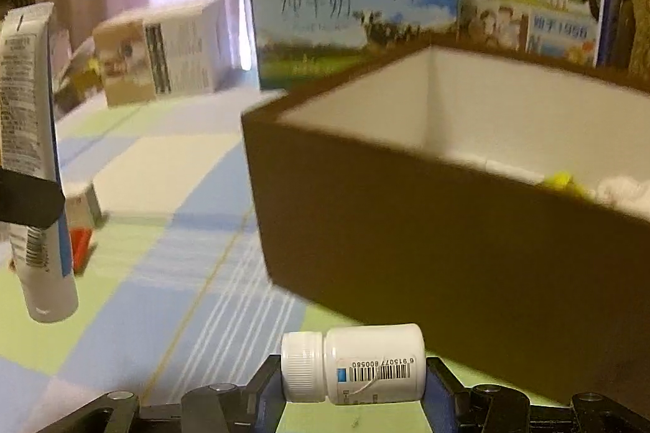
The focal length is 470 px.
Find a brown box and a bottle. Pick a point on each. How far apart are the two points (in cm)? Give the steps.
Brown box: pixel (402, 203), depth ~ 21.0 cm
Bottle: pixel (356, 363), depth ~ 13.1 cm
Gap in the image plane ~ 5.8 cm
Depth gap = 21.0 - 13.1 = 7.9 cm
Distance = sqrt(gap in the image plane**2 + depth gap**2) = sqrt(5.8**2 + 7.9**2) = 9.8 cm
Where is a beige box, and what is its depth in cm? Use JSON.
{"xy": [160, 51], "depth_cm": 58.9}
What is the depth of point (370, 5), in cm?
55.0
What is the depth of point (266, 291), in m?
0.31
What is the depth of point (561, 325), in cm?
19.5
